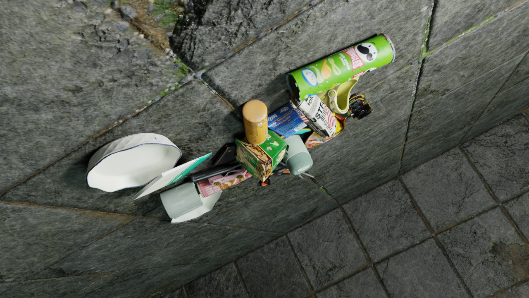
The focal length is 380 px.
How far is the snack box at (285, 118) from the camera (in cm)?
104.2
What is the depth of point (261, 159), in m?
0.992
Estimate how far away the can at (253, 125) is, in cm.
92.7
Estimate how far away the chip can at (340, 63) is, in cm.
84.3
